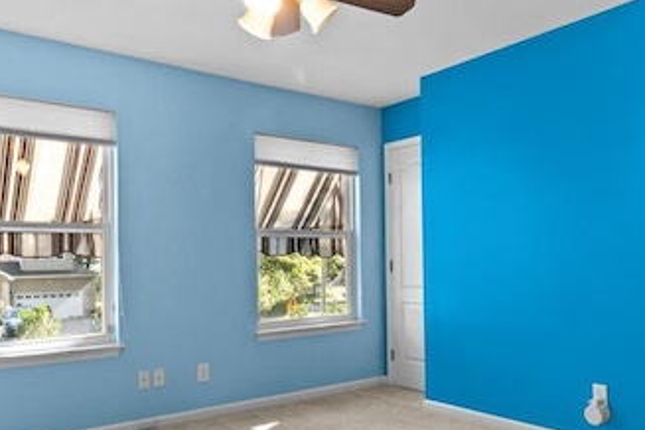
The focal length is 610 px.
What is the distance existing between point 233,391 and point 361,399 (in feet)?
3.37

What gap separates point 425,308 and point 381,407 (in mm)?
820

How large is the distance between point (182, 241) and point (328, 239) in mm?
1384

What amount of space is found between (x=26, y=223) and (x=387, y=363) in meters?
3.10

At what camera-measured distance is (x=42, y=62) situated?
157 inches

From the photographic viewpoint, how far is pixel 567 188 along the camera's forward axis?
143 inches

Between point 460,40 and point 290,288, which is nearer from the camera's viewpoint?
point 460,40

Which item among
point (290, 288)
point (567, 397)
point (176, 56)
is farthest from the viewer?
point (290, 288)

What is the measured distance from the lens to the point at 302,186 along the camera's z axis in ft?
17.2

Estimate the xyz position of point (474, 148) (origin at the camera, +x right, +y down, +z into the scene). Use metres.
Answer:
(1.06, -0.45, 4.25)

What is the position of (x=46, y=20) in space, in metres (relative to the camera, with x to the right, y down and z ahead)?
(-1.55, -1.09, 3.72)

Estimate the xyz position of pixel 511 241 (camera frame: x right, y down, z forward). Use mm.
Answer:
(1247, 178, 3938)

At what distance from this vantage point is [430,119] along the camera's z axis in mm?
4606

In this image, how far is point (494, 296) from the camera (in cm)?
403

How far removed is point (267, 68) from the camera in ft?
14.7

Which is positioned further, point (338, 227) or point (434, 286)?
point (338, 227)

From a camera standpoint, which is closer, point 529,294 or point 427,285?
point 529,294

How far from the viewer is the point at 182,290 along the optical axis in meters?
4.38

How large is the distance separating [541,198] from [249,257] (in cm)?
218

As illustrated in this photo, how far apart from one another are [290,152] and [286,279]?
1027 millimetres

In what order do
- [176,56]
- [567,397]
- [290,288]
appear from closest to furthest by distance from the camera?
[567,397], [176,56], [290,288]

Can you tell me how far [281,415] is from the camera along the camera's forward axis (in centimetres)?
438

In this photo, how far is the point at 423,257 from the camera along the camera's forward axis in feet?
15.6
